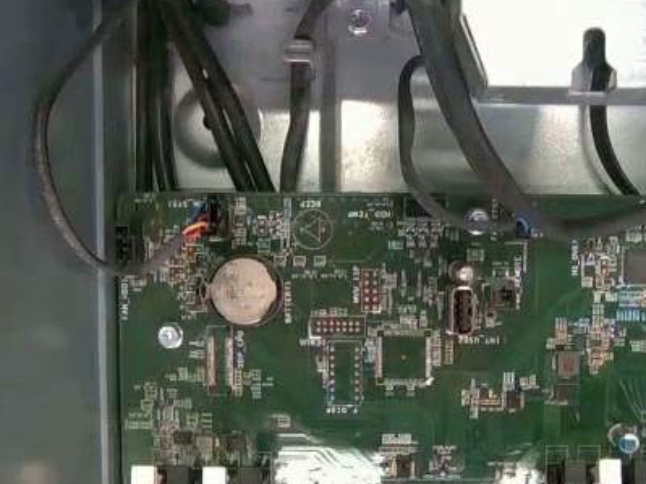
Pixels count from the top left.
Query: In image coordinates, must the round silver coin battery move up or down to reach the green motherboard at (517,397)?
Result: Down.
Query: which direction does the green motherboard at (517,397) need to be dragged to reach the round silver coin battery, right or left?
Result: Left.
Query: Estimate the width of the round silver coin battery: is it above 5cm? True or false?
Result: False.
